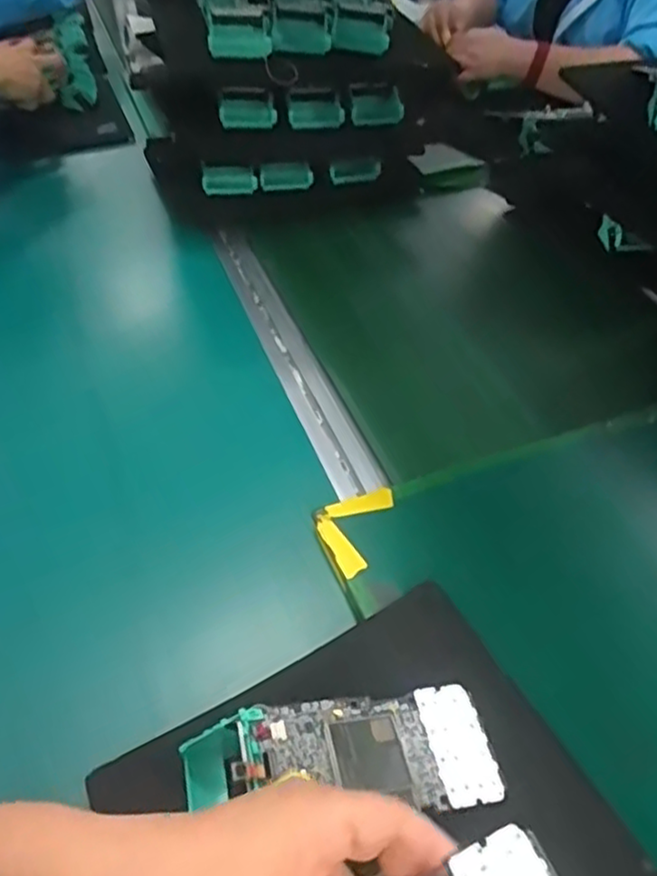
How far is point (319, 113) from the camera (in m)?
0.85
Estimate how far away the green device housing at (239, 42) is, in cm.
78.6
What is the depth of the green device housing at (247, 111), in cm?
84.5
